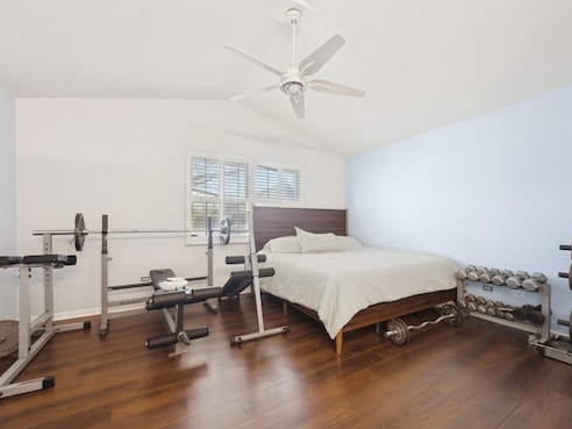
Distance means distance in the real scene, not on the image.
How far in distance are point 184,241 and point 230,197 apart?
979mm

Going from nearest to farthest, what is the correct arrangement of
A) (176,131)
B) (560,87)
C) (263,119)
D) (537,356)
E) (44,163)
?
(537,356)
(560,87)
(44,163)
(176,131)
(263,119)

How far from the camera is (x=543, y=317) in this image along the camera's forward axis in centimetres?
232

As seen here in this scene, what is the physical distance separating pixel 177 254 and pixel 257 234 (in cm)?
123

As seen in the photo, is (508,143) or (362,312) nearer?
(362,312)

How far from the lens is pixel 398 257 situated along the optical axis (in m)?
3.22

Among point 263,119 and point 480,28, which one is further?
point 263,119

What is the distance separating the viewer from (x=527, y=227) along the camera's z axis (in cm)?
272

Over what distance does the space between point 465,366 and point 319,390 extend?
124 cm

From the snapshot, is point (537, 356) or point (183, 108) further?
point (183, 108)

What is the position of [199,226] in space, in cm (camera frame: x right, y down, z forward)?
(-130, 19, 401)

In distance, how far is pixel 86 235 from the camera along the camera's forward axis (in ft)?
9.89

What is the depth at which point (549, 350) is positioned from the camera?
207 centimetres

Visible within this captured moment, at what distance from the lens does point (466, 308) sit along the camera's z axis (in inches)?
118

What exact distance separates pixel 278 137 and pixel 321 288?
3.10 metres

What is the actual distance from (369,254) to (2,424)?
11.7ft

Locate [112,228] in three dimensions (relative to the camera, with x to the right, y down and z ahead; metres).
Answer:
(-2.20, 0.19, 3.43)

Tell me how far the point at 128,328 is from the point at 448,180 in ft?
14.3

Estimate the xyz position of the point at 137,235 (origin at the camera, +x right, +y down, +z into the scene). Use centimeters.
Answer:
(-197, 30, 358)

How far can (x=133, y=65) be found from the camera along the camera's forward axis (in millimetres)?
2824

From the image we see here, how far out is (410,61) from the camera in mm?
2610

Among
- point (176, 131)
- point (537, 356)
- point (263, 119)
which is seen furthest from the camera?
point (263, 119)

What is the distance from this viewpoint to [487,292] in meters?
3.00
